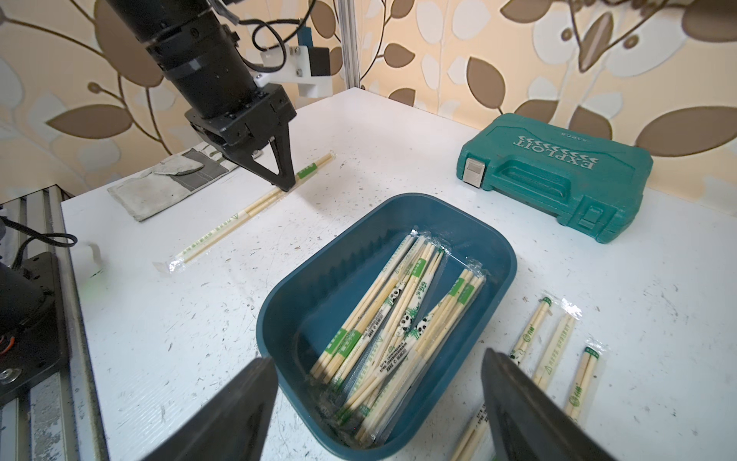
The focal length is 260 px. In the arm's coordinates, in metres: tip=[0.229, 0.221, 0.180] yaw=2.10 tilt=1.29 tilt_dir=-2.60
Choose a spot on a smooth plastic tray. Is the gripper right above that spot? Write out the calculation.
Smooth plastic tray: at (311, 301)
Spot straight below the gripper: (381, 440)
Gap right in the picture ≈ -0.078 m
Gap up in the picture ≈ 0.126 m
Picture right, in the arm's axes = (cos(yaw), sin(yaw)) = (cos(2.10), sin(2.10)) = (-0.505, 0.863)
Picture up, in the arm's axes = (-sin(yaw), cos(yaw)) = (-0.863, -0.505)
Move = gap right · picture right + gap up · picture up = -0.078 · (-0.505, 0.863) + 0.126 · (-0.863, -0.505) = (-0.069, -0.131) m
Target = tip + move = (0.229, 0.221) + (-0.069, -0.131) = (0.160, 0.090) m
Length of the move = √((-0.069)² + (-0.131)²) = 0.148 m
Lined up (within 0.02 m)? 0.148 ≥ 0.02, so no
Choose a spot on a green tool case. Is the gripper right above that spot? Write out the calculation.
Green tool case: at (574, 175)
Spot straight below the gripper: (381, 440)
Gap right in the picture ≈ 0.287 m
Gap up in the picture ≈ 0.290 m
Picture right, in the arm's axes = (cos(yaw), sin(yaw)) = (cos(2.10), sin(2.10)) = (-0.505, 0.863)
Picture up, in the arm's axes = (-sin(yaw), cos(yaw)) = (-0.863, -0.505)
Move = gap right · picture right + gap up · picture up = 0.287 · (-0.505, 0.863) + 0.290 · (-0.863, -0.505) = (-0.395, 0.101) m
Target = tip + move = (0.229, 0.221) + (-0.395, 0.101) = (-0.166, 0.322) m
Length of the move = √((-0.395)² + 0.101²) = 0.408 m
Lined up (within 0.02 m)? 0.408 ≥ 0.02, so no
